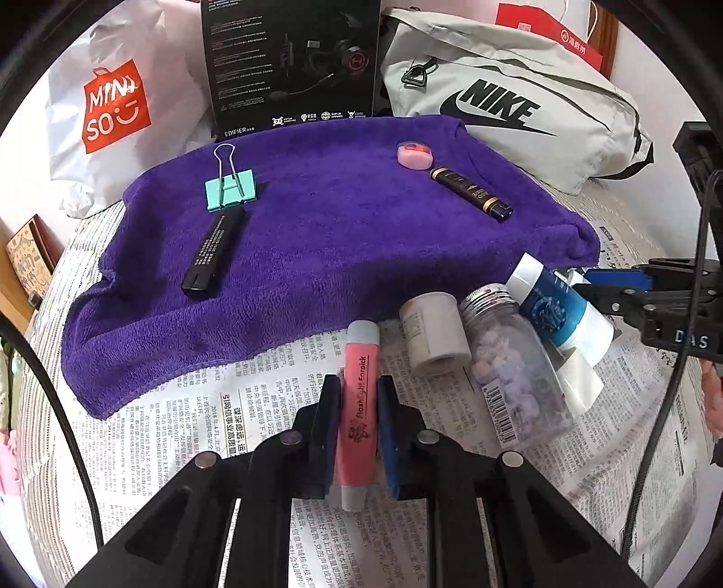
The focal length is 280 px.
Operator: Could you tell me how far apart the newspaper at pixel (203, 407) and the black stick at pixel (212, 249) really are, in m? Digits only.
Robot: 0.095
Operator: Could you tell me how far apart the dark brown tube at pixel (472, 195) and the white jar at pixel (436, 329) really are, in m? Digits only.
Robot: 0.151
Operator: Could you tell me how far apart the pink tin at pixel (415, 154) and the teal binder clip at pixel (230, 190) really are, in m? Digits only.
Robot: 0.166
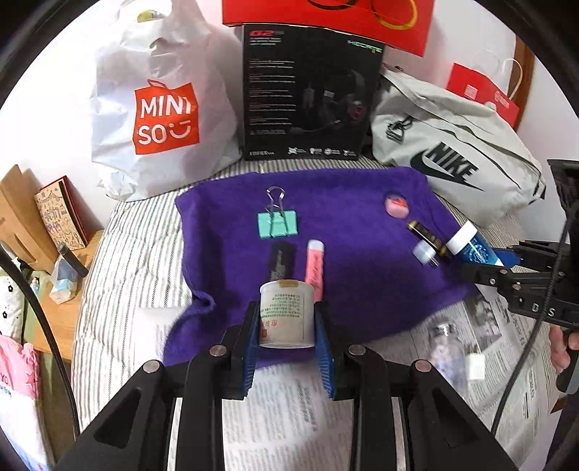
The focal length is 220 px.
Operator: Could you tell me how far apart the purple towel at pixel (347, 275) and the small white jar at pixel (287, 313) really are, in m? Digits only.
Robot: 0.136
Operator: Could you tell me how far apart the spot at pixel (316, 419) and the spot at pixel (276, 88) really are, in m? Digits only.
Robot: 0.388
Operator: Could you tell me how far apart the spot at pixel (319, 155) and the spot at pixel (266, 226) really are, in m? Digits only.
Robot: 0.203
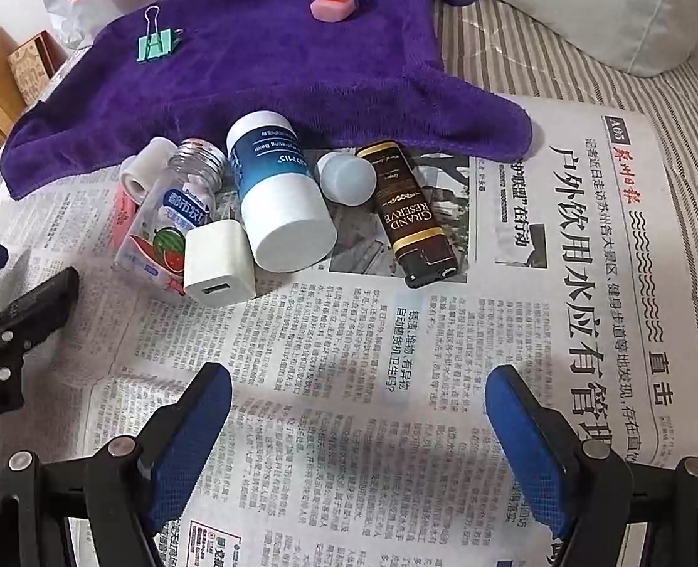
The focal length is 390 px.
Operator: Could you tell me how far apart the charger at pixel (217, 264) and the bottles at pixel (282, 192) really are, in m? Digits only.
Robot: 0.039
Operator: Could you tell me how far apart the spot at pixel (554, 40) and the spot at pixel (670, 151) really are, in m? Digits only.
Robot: 0.127
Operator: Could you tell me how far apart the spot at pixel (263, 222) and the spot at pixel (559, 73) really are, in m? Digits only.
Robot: 0.220
